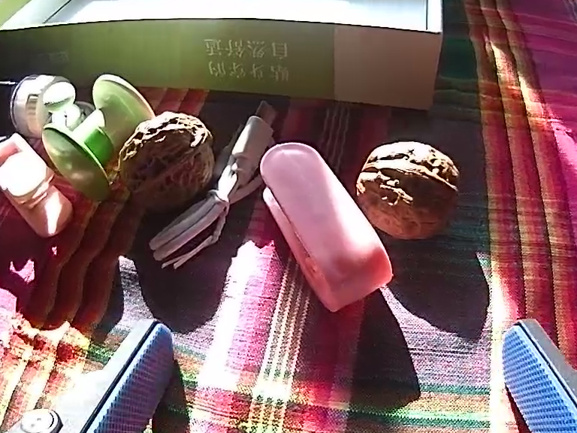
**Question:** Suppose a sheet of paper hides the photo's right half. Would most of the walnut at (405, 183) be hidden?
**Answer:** yes

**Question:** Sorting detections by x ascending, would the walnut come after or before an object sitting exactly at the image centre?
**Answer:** after

